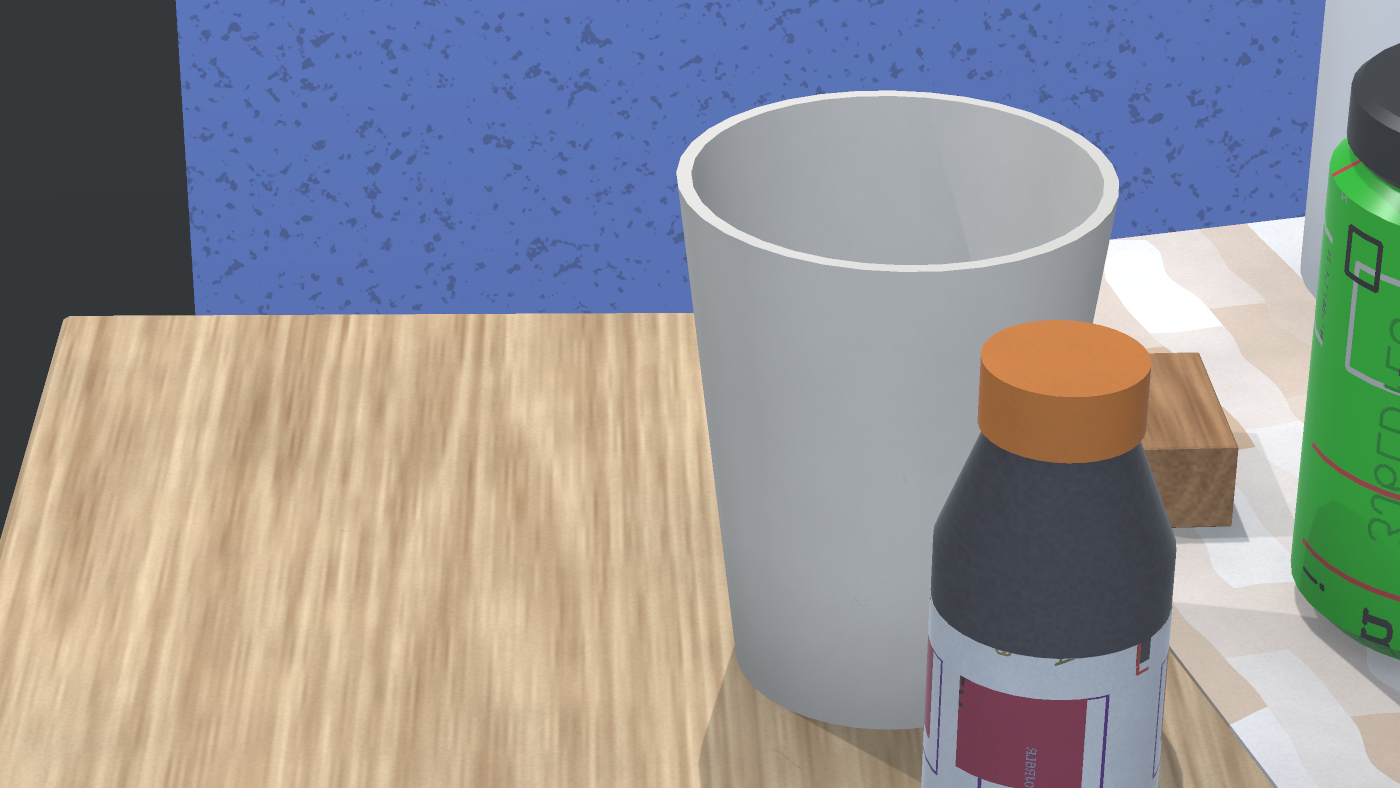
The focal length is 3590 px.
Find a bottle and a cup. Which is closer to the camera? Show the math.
Bottle: pixel (1051, 574), depth: about 63.0 cm
Cup: pixel (865, 357), depth: about 69.5 cm
Depths: 63.0 < 69.5
Closer to the camera: bottle
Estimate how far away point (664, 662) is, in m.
0.77
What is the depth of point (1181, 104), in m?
1.29
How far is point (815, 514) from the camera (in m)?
0.72
